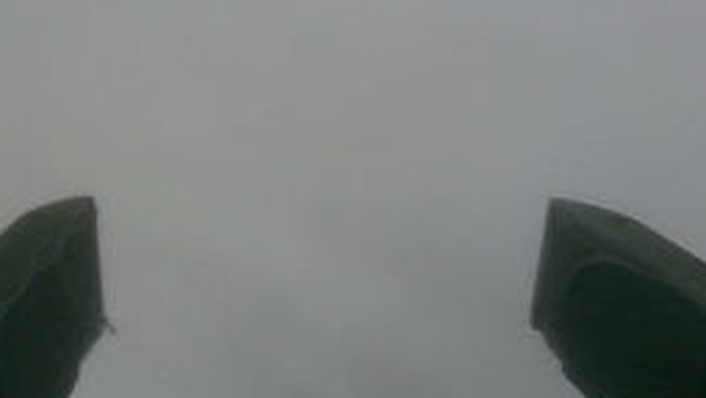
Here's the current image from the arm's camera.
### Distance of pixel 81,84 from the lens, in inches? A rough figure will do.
about 10 in

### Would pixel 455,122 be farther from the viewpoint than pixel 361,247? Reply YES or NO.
YES

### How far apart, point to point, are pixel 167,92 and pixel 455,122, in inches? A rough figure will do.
about 5 in

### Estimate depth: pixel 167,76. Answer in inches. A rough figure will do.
about 10 in

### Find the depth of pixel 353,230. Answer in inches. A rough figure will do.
about 8 in

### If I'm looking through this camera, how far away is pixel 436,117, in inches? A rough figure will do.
about 9 in

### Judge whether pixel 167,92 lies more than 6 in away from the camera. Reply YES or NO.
YES

